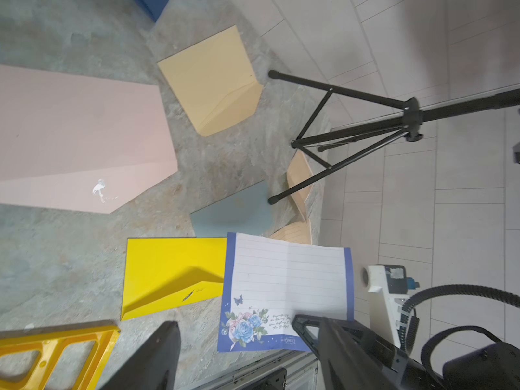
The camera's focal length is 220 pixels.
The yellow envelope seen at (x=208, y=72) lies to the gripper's left.
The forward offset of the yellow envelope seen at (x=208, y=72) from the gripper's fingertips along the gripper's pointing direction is 40.2 cm.
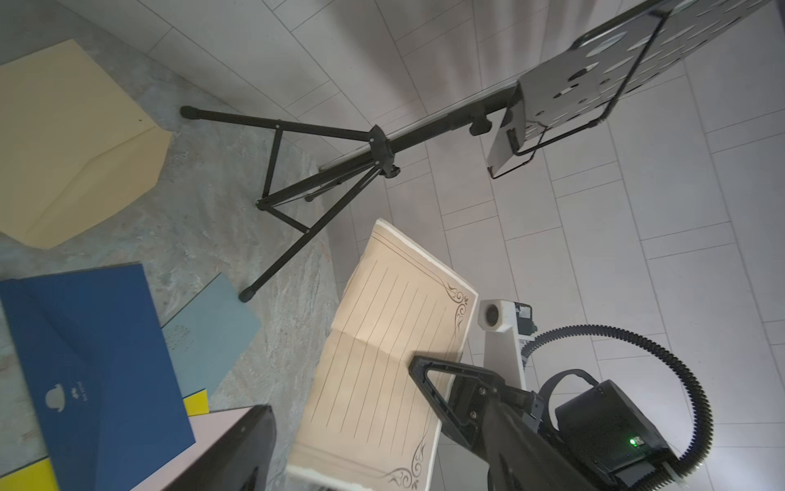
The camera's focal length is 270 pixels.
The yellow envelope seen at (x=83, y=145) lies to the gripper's left.
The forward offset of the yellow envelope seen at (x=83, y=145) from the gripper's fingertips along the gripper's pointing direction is 27.0 cm.
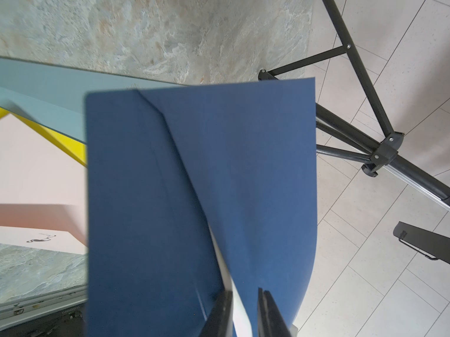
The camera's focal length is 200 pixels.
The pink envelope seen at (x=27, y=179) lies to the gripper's left.
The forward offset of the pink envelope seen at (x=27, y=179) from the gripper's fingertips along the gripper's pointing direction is 11.9 cm.
